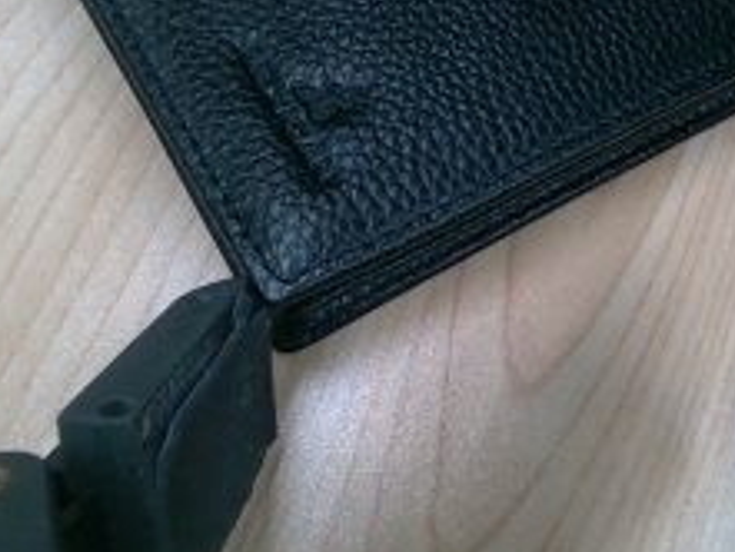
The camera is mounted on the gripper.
Q1. What's the camera's distance to the surface at column 241, row 174?
A1. 10.5 cm from the camera.

Q2. Give me the range from the camera to the surface at column 374, row 443.
A2. It's 10.8 cm away.

Q3. Relative to the camera, is the surface at column 58, row 68 nearer than the surface at column 407, row 118? (Y/N)
A3. N

Q4. What's the z-distance of the surface at column 407, row 410 from the camera?
A4. It's roughly 11.0 cm from the lens.

Q5. Find the depth of the surface at column 344, row 457.
A5. 10.7 cm.

Q6. What's the depth to the surface at column 443, row 317?
A6. Approximately 11.5 cm.

